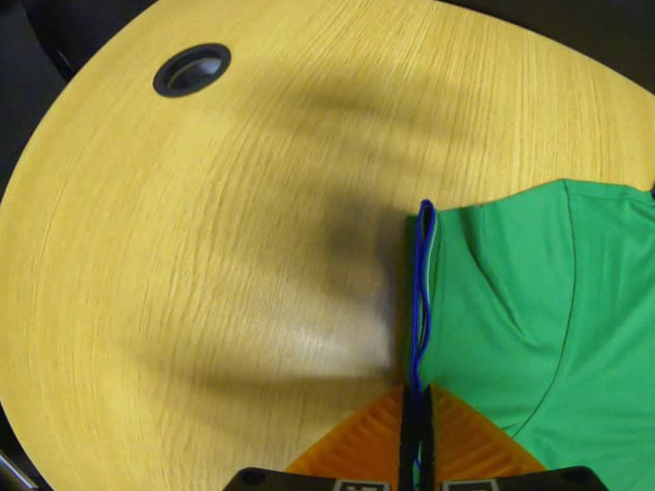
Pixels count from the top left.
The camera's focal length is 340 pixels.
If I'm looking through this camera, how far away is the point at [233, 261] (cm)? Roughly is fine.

15

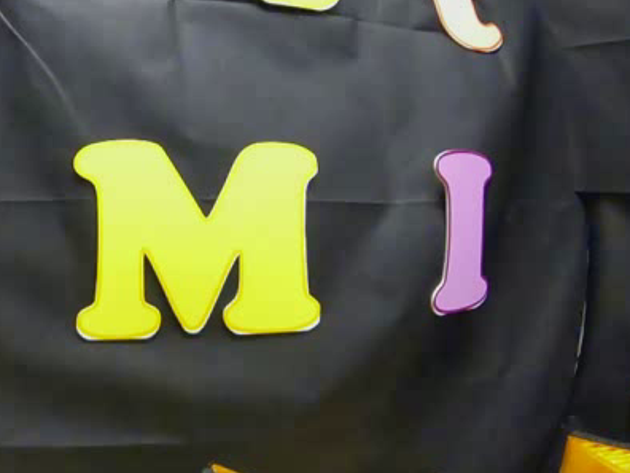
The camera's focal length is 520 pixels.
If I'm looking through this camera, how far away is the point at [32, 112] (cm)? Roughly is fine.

57

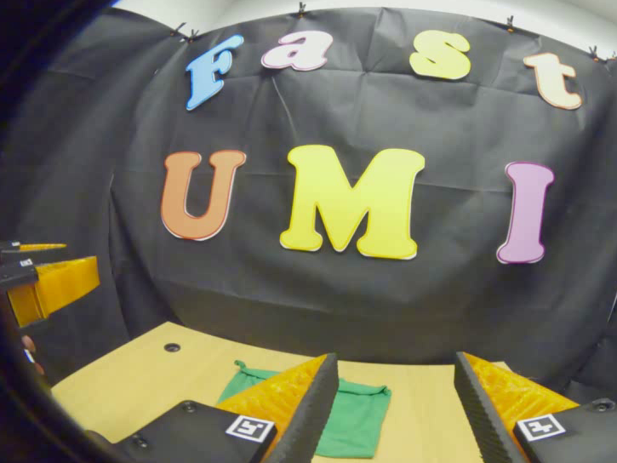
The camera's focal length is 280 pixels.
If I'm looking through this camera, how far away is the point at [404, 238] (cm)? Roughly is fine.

64

